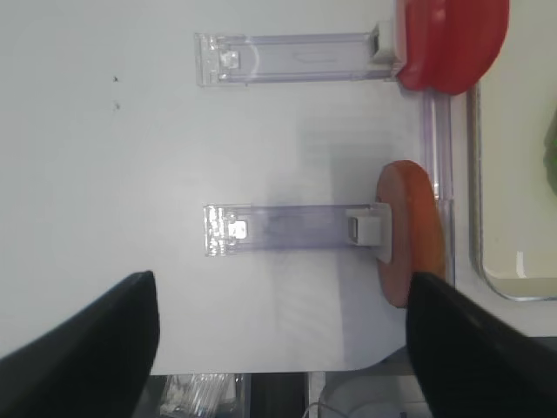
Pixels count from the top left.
Query: Fingertips to the red slice located at (403,185): how far?
Result: 0.144 meters
